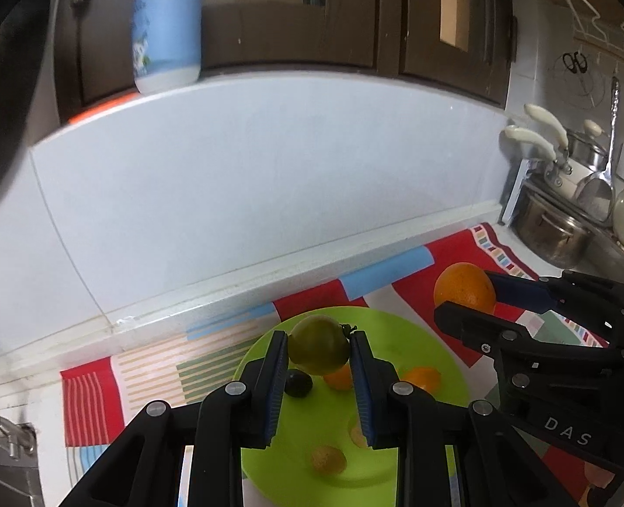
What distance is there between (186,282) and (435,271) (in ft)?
1.06

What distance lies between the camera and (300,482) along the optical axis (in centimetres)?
14.7

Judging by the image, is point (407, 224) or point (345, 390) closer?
point (345, 390)

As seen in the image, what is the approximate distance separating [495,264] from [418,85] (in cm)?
31.0

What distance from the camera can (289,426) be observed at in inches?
7.56

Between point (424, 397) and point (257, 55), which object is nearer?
point (424, 397)

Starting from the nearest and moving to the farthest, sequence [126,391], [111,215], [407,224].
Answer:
1. [111,215]
2. [126,391]
3. [407,224]

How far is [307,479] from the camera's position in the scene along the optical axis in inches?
5.93

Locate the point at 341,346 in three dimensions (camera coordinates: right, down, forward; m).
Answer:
(0.013, 0.039, 0.108)

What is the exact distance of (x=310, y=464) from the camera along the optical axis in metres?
0.16

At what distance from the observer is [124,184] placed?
170mm

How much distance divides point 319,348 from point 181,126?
0.601 feet

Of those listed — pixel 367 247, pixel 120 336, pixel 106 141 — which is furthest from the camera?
pixel 367 247

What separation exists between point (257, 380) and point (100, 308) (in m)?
0.24

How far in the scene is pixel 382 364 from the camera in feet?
0.29

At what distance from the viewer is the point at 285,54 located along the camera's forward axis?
0.23m

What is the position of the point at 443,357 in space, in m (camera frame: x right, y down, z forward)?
(0.131, 0.102, 0.230)

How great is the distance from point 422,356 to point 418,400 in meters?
0.20

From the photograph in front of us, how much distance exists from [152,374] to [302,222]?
22.8 cm

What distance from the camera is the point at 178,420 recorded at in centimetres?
6.2

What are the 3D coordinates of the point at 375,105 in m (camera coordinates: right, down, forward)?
(0.062, -0.151, 0.235)

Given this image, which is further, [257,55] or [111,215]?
[257,55]

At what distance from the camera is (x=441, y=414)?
0.206 feet
